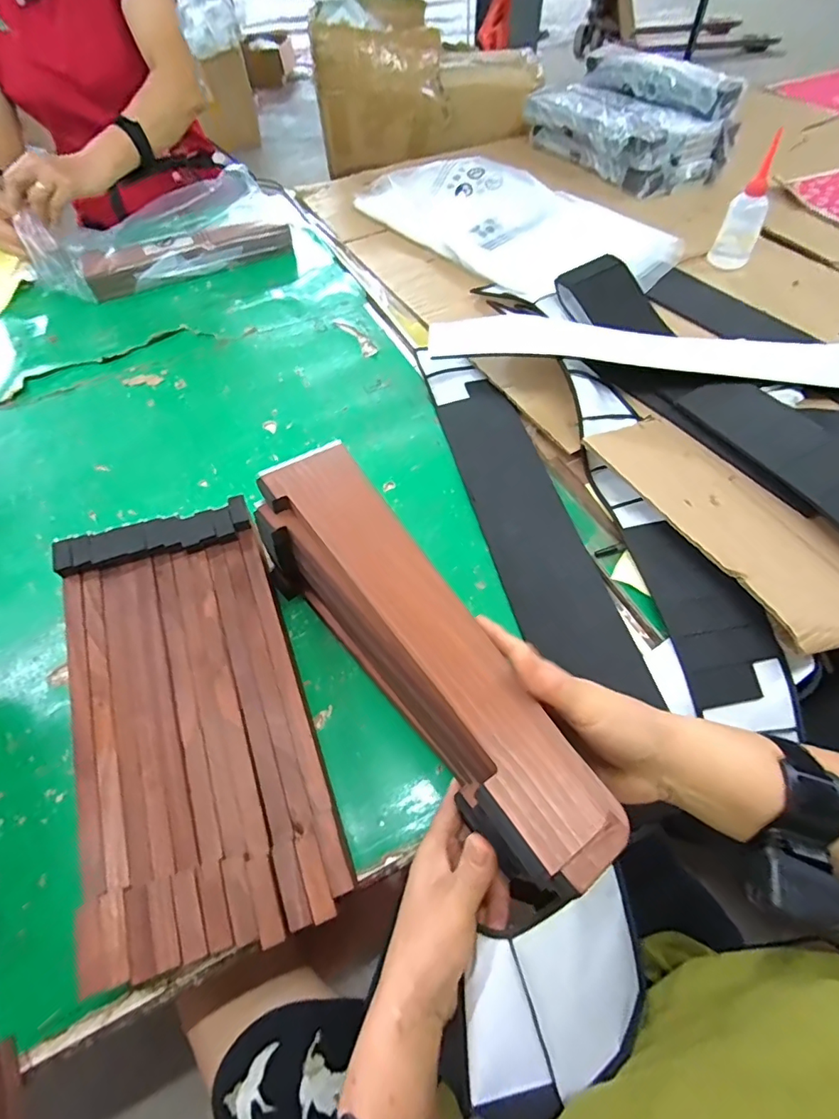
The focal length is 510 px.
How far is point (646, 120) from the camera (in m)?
0.94
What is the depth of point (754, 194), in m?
0.76
